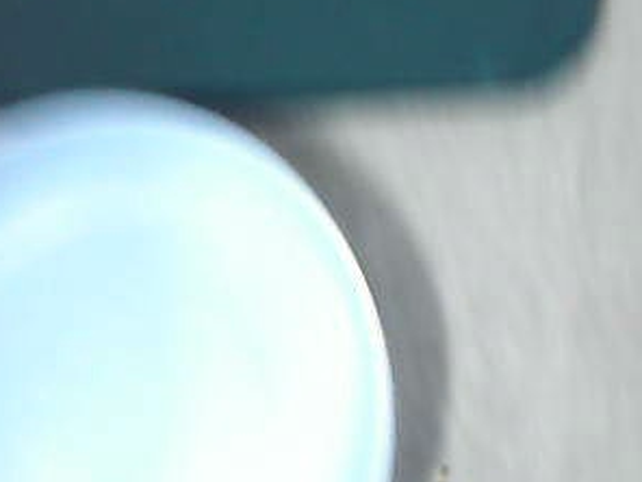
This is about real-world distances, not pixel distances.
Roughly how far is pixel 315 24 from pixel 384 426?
5.19 inches

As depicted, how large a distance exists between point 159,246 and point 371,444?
0.326 feet

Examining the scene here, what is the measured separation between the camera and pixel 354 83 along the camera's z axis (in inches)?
12.17

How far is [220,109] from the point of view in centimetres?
32.6

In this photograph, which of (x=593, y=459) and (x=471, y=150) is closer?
(x=593, y=459)

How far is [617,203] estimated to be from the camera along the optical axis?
27.2cm

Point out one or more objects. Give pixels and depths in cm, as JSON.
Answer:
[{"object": "plate", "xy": [81, 398], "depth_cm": 31.5}]

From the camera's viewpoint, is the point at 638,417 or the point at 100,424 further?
the point at 100,424

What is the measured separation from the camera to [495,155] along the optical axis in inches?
11.41

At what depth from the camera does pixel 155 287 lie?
31.8 centimetres

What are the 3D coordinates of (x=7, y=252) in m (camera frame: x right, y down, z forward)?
(-0.103, 0.005, 0.338)

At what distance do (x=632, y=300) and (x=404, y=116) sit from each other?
9.1 cm

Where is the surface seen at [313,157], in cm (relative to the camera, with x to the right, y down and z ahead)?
(-0.2, -2.6, 31.2)

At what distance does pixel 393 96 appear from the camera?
12.04 inches

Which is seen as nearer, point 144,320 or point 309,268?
point 309,268

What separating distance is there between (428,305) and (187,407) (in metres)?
0.08

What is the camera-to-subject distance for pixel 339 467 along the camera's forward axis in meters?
0.28

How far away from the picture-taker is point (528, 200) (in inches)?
11.09
